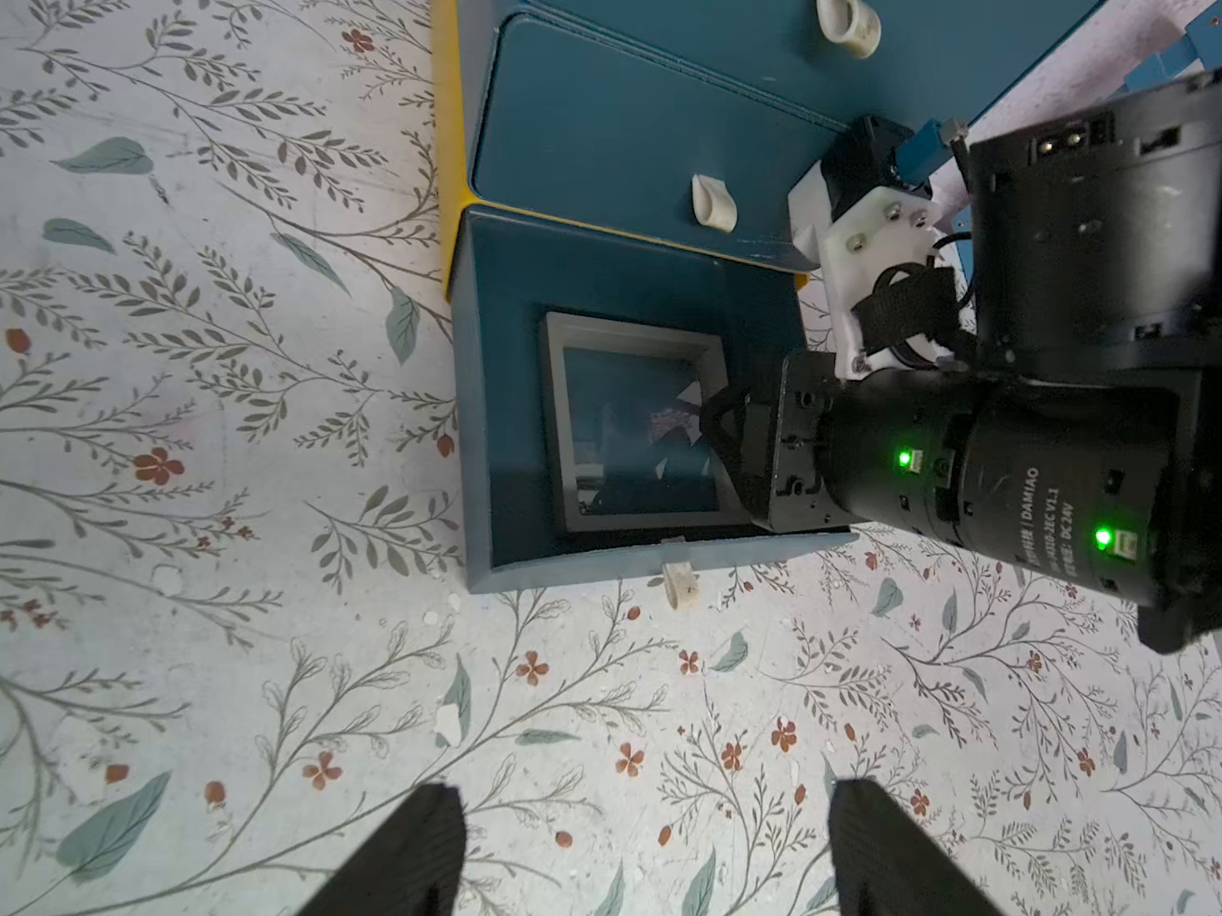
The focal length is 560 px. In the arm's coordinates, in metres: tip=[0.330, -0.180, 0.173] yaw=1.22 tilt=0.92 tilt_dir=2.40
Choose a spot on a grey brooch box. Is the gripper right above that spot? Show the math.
Grey brooch box: pixel (636, 333)
Going straight down, the gripper lands at: (484, 752)
Offset right in the image ≈ 0.054 m
Offset up in the image ≈ 0.196 m
Image right, in the arm's axes = (cos(yaw), sin(yaw)) = (cos(1.22), sin(1.22)) = (0.344, 0.939)
Image up, in the arm's axes = (-sin(yaw), cos(yaw)) = (-0.939, 0.344)
Move = offset right × image right + offset up × image up = 0.054 × (0.344, 0.939) + 0.196 × (-0.939, 0.344) = (-0.165, 0.118) m
New position = tip + move = (0.330, -0.180) + (-0.165, 0.118) = (0.165, -0.062) m
Distance to move = √((-0.165)² + 0.118²) = 0.203 m
Lined up (within 0.02 m)? 0.203 ≥ 0.02, so no
